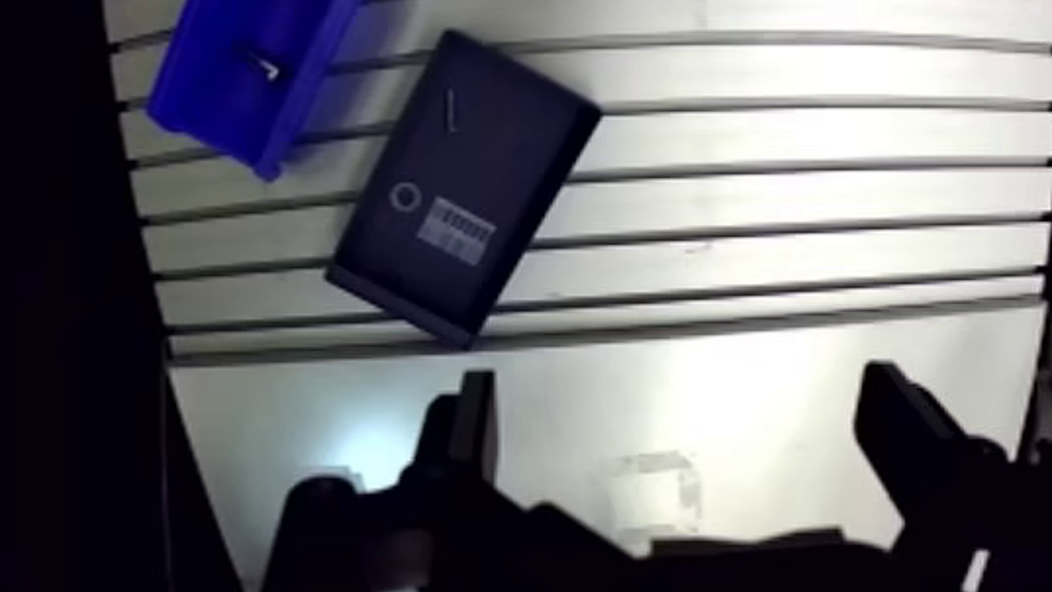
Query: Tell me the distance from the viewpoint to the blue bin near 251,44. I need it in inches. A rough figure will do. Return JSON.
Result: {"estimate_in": 20}
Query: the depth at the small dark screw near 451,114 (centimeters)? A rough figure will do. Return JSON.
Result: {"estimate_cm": 53}
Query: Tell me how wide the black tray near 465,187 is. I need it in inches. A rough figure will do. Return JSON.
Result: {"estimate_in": 5}
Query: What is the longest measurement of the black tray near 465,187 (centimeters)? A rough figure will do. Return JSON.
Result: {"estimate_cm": 21}
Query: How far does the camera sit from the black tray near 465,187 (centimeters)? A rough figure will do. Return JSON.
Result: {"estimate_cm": 55}
